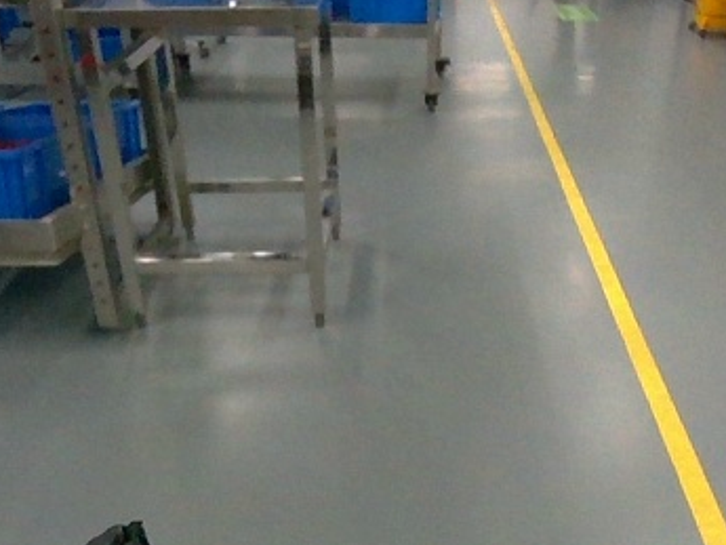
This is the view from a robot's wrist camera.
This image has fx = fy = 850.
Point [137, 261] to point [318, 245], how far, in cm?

Around 46.4cm, point to point.

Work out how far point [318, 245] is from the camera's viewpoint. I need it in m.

The depth is 2.114m.

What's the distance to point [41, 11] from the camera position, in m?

About 1.840m.

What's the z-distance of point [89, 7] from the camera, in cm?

The camera is 192.8cm from point [89, 7].

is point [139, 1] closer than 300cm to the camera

yep

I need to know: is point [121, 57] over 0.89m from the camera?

yep

